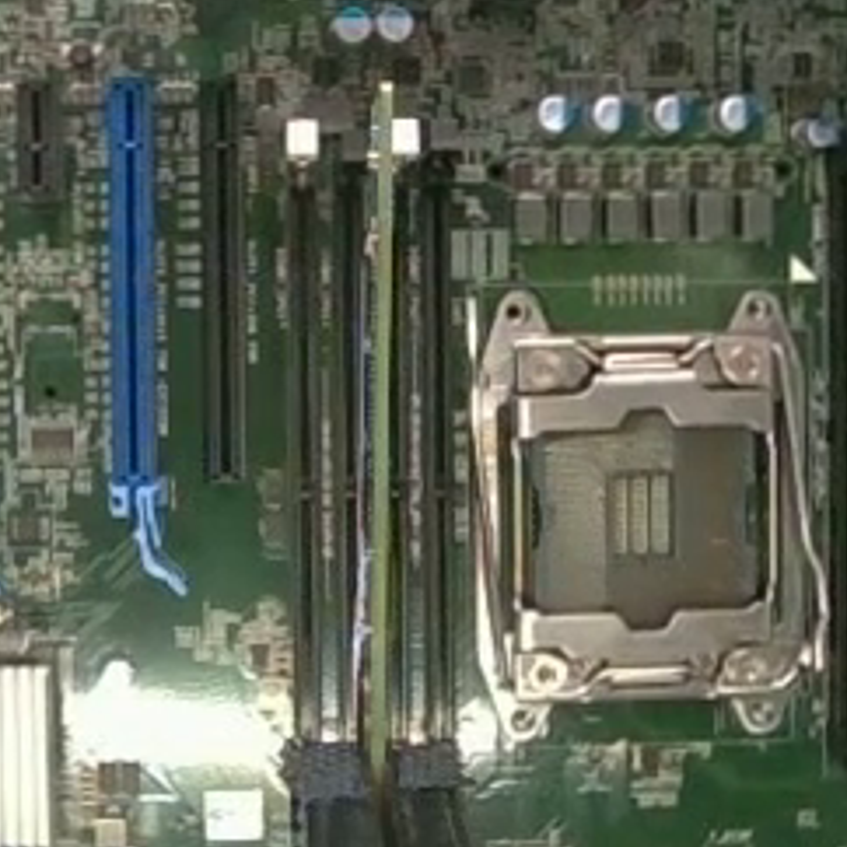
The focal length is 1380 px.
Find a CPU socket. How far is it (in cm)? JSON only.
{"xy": [638, 502], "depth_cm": 32.1}
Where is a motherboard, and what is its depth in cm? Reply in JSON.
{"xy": [173, 309], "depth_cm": 32.0}
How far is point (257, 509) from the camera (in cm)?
32.1
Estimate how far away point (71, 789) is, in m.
0.320
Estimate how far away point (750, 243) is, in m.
0.323
